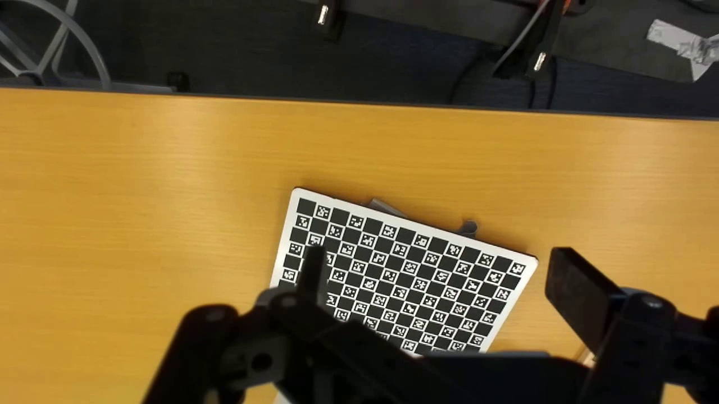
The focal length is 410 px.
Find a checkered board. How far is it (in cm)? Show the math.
Location: (423, 282)
Edge pixels: (279, 247), (507, 315)
Span in the image = sqrt((507 - 279)^2 + (315 - 247)^2) = 238 px
True span ≈ 29.5 cm
Distance from the camera = focal length * true span / span in the image = 410 * 29.5 / 238 = 50.8 cm
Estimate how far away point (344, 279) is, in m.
0.514
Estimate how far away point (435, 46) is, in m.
1.305
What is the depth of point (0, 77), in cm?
134.8
